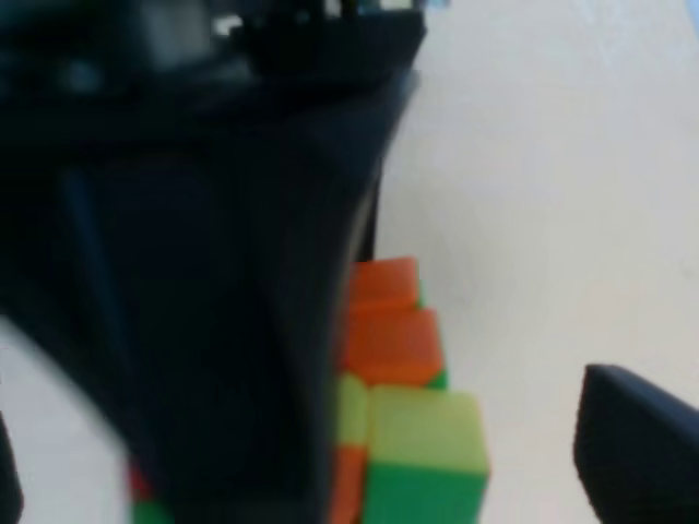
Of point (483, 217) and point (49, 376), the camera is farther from point (483, 217).
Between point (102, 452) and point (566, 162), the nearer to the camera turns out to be point (102, 452).
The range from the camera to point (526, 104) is 21 inches.
